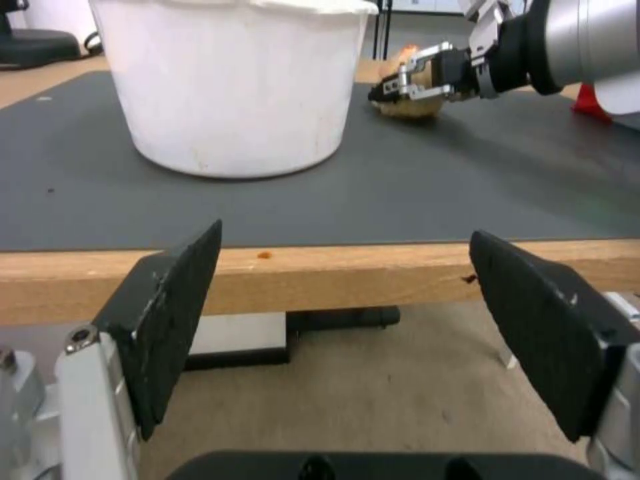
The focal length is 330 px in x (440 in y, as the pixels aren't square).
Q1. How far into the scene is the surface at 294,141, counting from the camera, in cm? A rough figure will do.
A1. 25

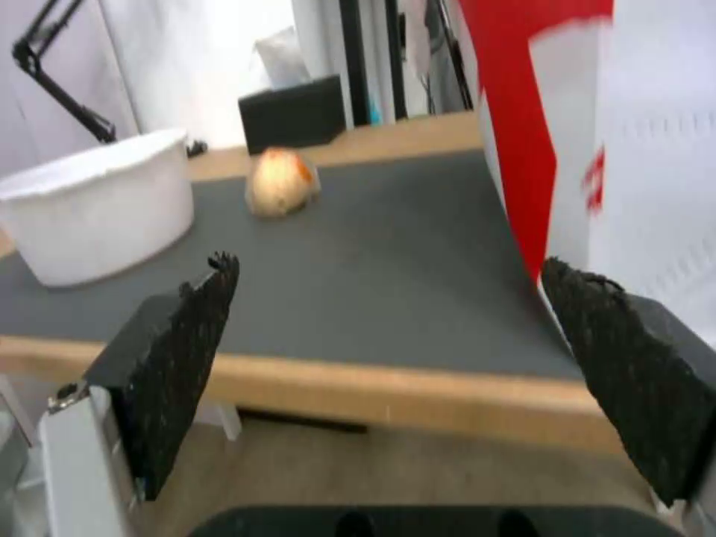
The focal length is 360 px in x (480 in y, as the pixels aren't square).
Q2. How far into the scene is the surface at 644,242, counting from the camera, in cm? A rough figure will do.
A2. 19

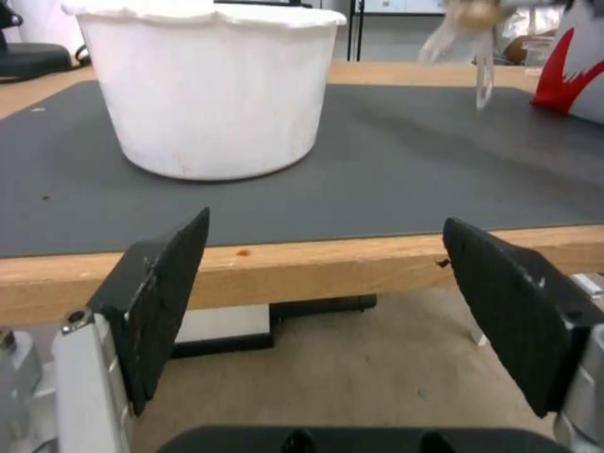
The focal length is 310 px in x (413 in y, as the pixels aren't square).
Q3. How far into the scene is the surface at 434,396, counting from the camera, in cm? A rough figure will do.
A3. 105

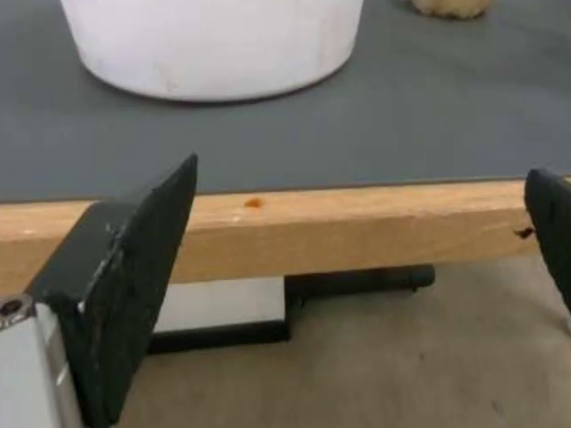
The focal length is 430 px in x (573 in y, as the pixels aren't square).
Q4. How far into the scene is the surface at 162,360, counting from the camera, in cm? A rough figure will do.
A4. 116

